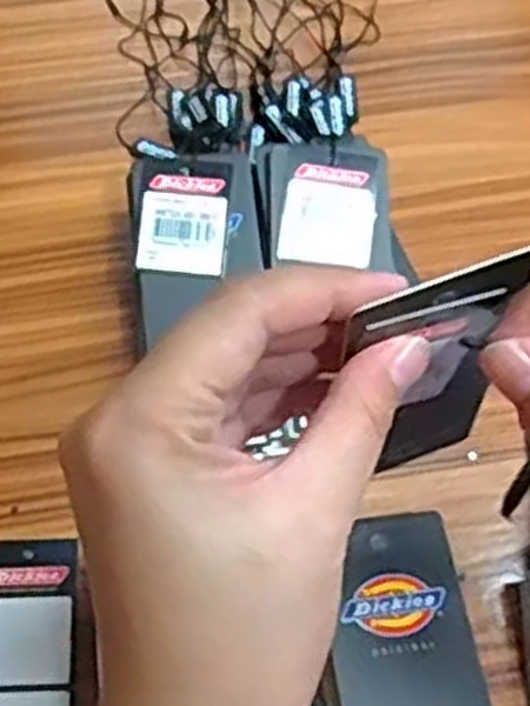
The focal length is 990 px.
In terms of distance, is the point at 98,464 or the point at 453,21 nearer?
the point at 98,464

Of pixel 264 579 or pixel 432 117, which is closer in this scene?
pixel 264 579

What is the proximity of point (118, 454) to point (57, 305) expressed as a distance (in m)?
0.226

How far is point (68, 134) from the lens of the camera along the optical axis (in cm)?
46.2

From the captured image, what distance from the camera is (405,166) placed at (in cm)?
46.5

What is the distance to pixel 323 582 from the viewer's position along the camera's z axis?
21.7 centimetres

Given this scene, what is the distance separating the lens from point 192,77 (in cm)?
48.0

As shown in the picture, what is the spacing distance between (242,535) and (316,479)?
0.074 ft

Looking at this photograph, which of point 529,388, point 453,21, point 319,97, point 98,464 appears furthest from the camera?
point 453,21

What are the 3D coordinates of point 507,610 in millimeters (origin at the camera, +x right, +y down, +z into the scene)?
(90, 96, 381)

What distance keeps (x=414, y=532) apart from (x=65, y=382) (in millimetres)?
151

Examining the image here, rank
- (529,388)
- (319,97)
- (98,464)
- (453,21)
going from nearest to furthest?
(98,464) → (529,388) → (319,97) → (453,21)

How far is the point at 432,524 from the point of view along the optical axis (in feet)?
1.195

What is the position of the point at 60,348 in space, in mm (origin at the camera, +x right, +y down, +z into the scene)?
(-86, -2, 412)

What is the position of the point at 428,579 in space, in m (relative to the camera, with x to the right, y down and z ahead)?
(0.057, 0.079, 0.355)

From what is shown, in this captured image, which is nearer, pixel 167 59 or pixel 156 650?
pixel 156 650

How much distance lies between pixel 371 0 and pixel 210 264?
198 millimetres

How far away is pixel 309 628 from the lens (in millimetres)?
215

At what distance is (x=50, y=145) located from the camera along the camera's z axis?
459 millimetres

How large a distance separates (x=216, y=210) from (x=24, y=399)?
0.110 meters

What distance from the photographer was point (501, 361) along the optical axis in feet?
0.757

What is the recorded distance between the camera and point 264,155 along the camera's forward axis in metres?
0.408
